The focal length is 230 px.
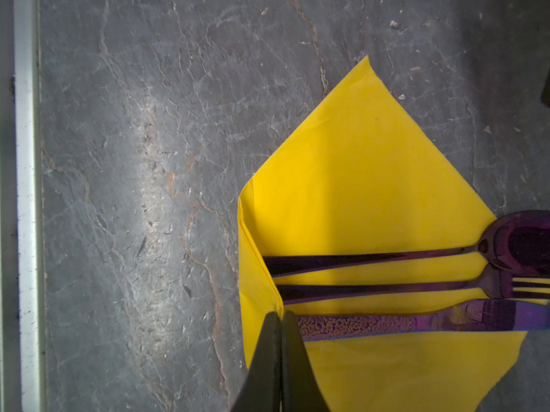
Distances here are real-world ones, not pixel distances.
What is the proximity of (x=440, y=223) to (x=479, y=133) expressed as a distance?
0.068 meters

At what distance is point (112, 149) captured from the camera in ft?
0.424

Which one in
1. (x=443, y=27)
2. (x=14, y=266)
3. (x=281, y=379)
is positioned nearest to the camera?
(x=281, y=379)

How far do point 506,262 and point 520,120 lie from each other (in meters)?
0.096

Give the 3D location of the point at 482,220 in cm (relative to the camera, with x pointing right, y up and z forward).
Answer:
(14.1, -0.9, 15.3)

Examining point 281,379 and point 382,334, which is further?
point 382,334

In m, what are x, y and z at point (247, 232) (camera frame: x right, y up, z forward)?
(-0.016, -0.014, 0.135)

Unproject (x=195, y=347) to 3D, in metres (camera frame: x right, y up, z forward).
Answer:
(-0.045, -0.074, 0.134)

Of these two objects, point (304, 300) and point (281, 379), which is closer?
point (281, 379)

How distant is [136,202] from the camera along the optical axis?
13.1cm

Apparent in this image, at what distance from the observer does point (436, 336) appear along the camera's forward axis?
14.7 cm

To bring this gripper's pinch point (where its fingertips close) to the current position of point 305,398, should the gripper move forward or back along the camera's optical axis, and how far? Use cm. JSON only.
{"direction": "back", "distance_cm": 3.7}

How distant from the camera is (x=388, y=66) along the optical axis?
0.487ft

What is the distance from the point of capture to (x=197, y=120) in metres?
0.135

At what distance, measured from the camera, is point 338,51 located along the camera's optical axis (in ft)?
0.475

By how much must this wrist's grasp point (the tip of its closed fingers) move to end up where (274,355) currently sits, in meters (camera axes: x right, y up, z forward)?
(-0.002, 0.004, -0.024)

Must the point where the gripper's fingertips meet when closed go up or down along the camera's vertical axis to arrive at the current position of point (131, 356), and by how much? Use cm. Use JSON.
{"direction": "down", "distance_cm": 2.9}

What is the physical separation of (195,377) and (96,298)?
0.068 meters

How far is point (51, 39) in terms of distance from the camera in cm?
12.6

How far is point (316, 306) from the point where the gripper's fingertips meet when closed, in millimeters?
50

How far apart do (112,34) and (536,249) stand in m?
0.290

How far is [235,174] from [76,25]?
0.384 feet

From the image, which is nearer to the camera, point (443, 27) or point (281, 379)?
point (281, 379)

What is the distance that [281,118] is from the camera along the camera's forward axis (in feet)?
0.459

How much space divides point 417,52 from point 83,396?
0.277 m

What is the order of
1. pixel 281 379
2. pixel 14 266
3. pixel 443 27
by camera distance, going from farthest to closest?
pixel 443 27
pixel 14 266
pixel 281 379

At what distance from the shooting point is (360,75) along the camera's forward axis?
143mm
